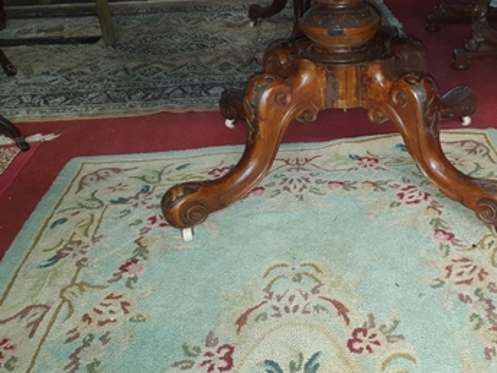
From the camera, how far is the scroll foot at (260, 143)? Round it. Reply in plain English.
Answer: It's roughly 1.8 m from the lens.
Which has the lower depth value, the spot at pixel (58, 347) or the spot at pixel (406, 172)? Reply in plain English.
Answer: Going with the spot at pixel (58, 347).
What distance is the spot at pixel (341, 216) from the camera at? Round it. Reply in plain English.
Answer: Maybe 1.9 m.
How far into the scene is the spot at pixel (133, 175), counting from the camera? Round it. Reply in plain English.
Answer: Estimated at 2.1 m.
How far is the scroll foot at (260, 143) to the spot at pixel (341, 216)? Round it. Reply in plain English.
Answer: Close to 0.3 m.
